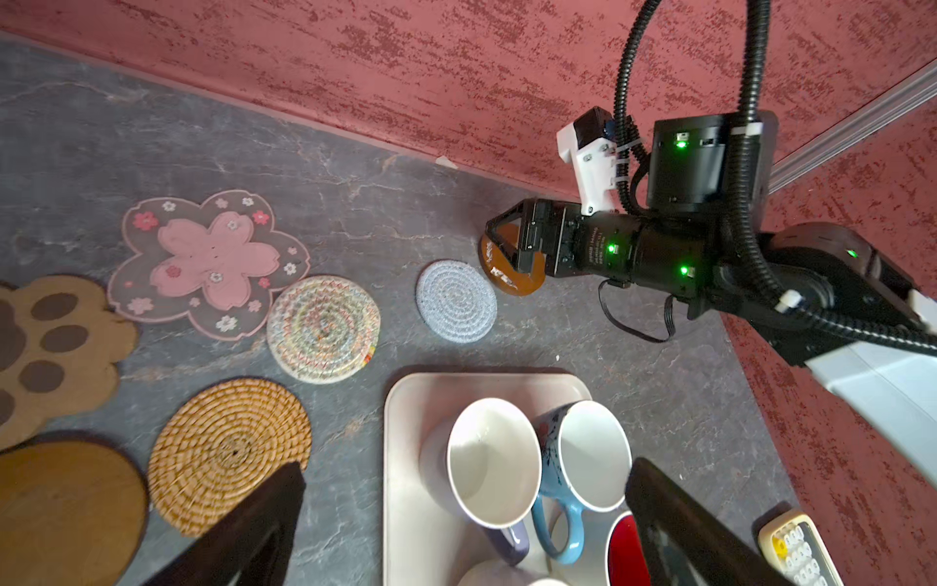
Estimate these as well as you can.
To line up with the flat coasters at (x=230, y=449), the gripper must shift left.
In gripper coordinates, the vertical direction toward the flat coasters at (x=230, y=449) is down.
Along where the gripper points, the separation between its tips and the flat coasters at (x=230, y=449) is 0.123 metres.
